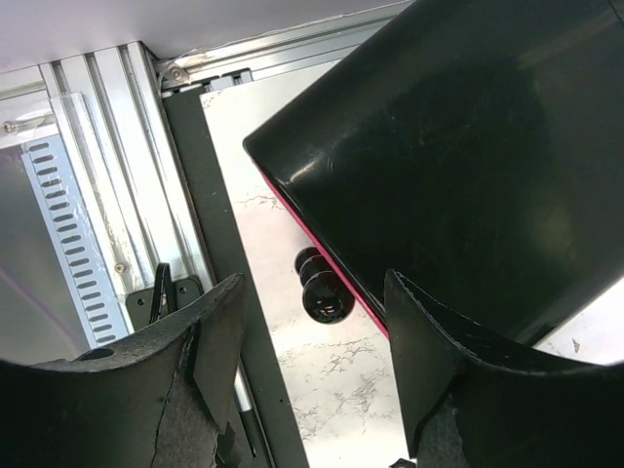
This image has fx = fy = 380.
1. closer to camera: point column 214, row 33 or point column 348, row 254? Format: JSON
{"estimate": "point column 348, row 254"}
2. How far from the camera would you say point column 217, row 252 is? Use centimetres. Format: JSON
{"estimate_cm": 37.4}
3. More than 20 centimeters between the camera and point column 89, row 275? Format: JSON
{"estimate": true}
4. which one closer to camera, point column 264, row 61 or point column 580, row 41? Format: JSON
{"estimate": "point column 580, row 41"}
5. the depth at point column 268, row 364? Use centimetres. Format: JSON
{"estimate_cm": 38.6}
6. Determine the distance from point column 264, row 61 to point column 580, row 41. Use centimetres. Format: JSON
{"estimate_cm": 27.5}
